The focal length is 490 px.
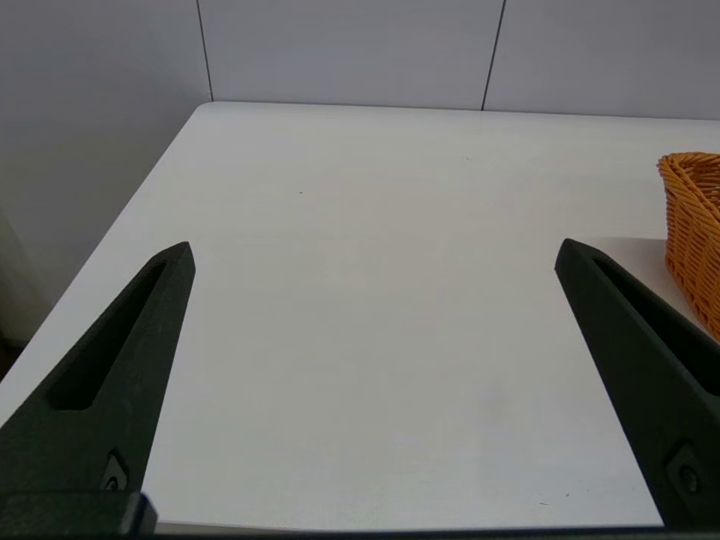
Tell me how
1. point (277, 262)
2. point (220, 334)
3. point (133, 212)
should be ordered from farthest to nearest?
point (133, 212)
point (277, 262)
point (220, 334)

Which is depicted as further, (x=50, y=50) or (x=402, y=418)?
(x=50, y=50)

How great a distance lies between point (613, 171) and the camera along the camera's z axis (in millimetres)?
570

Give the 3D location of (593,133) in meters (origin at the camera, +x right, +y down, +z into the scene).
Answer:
(0.308, -0.181, 0.646)

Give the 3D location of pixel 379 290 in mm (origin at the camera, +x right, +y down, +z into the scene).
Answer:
(16, 17, 393)

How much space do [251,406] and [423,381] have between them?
115mm

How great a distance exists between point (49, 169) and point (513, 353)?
0.701m

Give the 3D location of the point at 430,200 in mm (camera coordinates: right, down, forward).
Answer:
(71, -71, 499)

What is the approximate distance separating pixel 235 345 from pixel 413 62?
1.498 ft

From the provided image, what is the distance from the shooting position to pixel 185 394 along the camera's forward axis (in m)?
0.309

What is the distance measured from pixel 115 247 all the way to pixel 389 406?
273 mm

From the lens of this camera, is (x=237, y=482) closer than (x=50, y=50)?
Yes

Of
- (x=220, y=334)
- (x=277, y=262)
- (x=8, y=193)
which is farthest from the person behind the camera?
(x=8, y=193)

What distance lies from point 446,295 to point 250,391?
0.174 m

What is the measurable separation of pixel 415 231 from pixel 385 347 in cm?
14.5

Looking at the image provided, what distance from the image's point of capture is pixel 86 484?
0.064 m

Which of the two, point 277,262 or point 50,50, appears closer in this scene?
point 277,262

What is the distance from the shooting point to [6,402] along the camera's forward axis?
0.961ft

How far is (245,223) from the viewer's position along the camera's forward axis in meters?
0.450

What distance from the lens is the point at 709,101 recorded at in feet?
2.229

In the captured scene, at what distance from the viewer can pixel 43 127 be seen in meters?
0.657

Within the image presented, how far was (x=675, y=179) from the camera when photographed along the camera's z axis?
1.223 ft

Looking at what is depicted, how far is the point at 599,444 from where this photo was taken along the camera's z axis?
303mm
